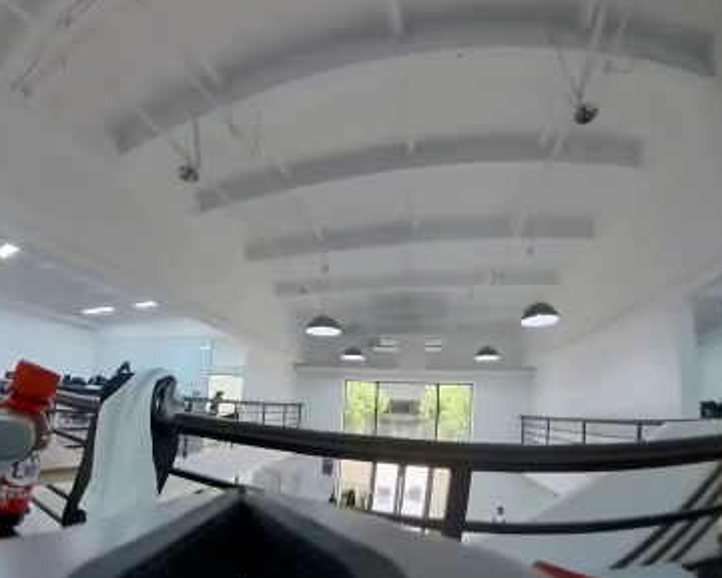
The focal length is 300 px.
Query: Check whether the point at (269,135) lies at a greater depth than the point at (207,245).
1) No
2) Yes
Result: 1
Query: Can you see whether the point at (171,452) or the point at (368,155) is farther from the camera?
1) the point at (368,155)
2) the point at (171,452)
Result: 1
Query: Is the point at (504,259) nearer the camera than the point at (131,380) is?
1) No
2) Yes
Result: 1
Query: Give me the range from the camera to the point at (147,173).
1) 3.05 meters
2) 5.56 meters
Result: 1
